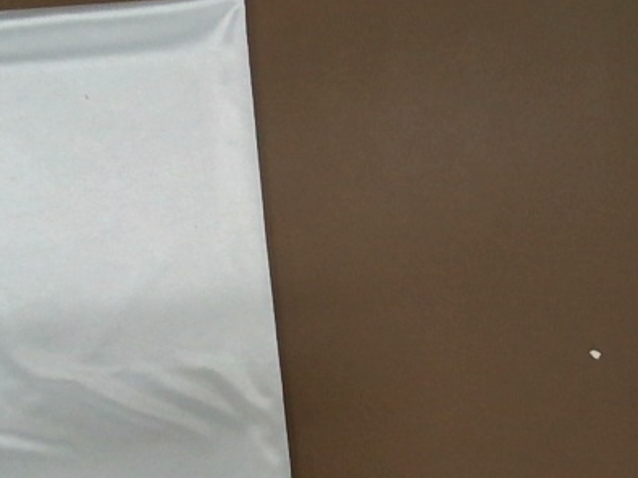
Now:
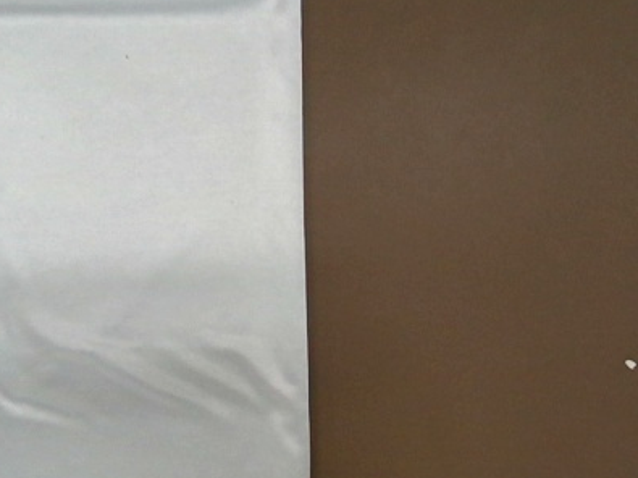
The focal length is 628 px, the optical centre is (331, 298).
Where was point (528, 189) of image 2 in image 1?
[479, 193]
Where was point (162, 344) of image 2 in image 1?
[139, 368]
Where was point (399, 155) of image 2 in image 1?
[352, 170]
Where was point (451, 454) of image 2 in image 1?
[428, 455]
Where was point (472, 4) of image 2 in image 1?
[409, 21]
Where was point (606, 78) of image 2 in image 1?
[544, 81]
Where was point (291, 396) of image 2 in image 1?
[267, 409]
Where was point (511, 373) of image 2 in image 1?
[479, 372]
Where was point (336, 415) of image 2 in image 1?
[313, 425]
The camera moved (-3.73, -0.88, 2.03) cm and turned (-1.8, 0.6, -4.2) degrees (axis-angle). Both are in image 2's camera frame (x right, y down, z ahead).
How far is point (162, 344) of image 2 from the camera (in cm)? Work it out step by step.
Same point in image 1: (139, 368)
Lens distortion: small
Without the rotation = (139, 368) rotated by (1.8, -0.6, 4.2) degrees = (128, 334)
Disparity in x = 128 − 162 = -34 px
Pixels from centre = 128 − 331 = -203 px
Depth = (focal length × move right − pixels from centre × move ahead) ÷ disparity = (628 × (-3.73) − (-203) × 2.03) ÷ (-34) = (-2342.44 − (-412.09)) ÷ (-34) = -1930.35 ÷ (-34) = 56.8 cm
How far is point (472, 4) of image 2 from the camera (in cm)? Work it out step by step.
Same point in image 1: (409, 21)
Lens distortion: small
Without the rotation = (409, 21) rotated by (1.8, -0.6, 4.2) degrees = (424, 4)
Disparity in x = 424 − 472 = -48 px
Pixels from centre = 424 − 331 = 93 px
Depth = (focal length × move right − pixels from centre × move ahead) ÷ disparity = (628 × (-3.73) − 93 × 2.03) ÷ (-48) = (-2342.44 − 188.79) ÷ (-48) = -2531.23 ÷ (-48) = 52.7 cm
